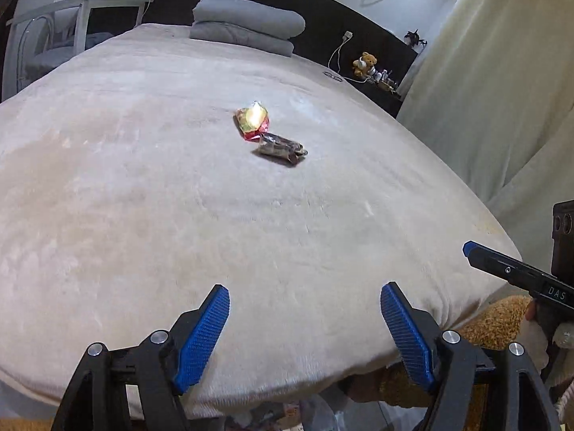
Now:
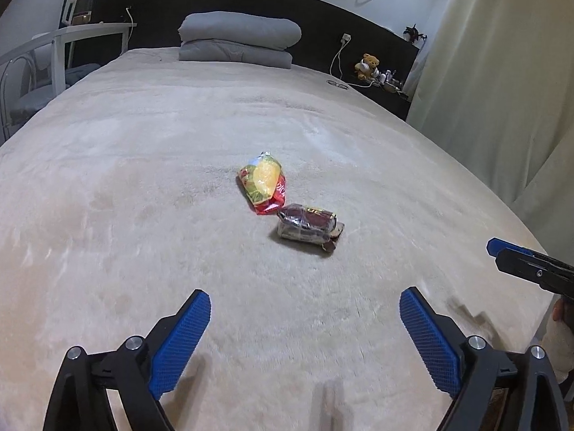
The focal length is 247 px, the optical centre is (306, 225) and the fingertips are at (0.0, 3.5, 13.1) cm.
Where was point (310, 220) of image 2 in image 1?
[281, 140]
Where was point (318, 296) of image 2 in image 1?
[280, 187]
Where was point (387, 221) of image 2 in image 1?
[344, 162]
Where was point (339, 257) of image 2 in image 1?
[300, 169]
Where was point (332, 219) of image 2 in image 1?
[297, 143]
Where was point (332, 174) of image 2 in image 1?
[306, 127]
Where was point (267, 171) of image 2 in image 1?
[256, 113]
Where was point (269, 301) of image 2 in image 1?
[244, 183]
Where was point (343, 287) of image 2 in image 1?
[300, 186]
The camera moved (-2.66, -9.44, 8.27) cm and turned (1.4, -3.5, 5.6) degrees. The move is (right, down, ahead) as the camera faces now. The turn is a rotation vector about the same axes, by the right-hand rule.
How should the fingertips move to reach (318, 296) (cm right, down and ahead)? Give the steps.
In image 1: (280, 187)
Lens distortion: small
Corrected for the turn = (280, 187) rotated by (-1.4, 3.5, -5.6) degrees = (292, 195)
Disparity in y = 195 - 296 = -101 px
Pixels from centre = 195 - 225 = -30 px
Depth = (focal length * move down - pixels from centre * move ahead) / disparity = (247 * (-9.44) - (-30) * 8.27) / (-101) = (-2331.68 - (-248.1)) / (-101) = -2083.58 / (-101) = 20.6 cm
Right of the camera ≈ 1.0 cm
Down from the camera ≈ 6.1 cm
From the fingertips = (right, down, depth) - fingertips = (1.0, 6.1, 20.6) - (0.0, 3.5, 13.1) = (1.0, 2.6, 7.5) cm
Between the fingers? no
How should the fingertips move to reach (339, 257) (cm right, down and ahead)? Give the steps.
In image 1: (300, 169)
Lens distortion: small
Corrected for the turn = (300, 169) rotated by (-1.4, 3.5, -5.6) degrees = (310, 175)
Disparity in y = 175 - 257 = -82 px
Pixels from centre = 175 - 225 = -50 px
Depth = (focal length * move down - pixels from centre * move ahead) / disparity = (247 * (-9.44) - (-50) * 8.27) / (-82) = (-2331.68 - (-413.5)) / (-82) = -1918.18 / (-82) = 23.4 cm
Right of the camera = (x - centre x) * depth / focal length = (339 - 306) * 23.4 / 247 = 3.1 cm
Down from the camera = (y - centre y) * depth / focal length = (257 - 225) * 23.4 / 247 = 3.0 cm
From the fingertips = (right, down, depth) - fingertips = (3.1, 3.0, 23.4) - (0.0, 3.5, 13.1) = (3.1, -0.5, 10.3) cm
Between the fingers? no
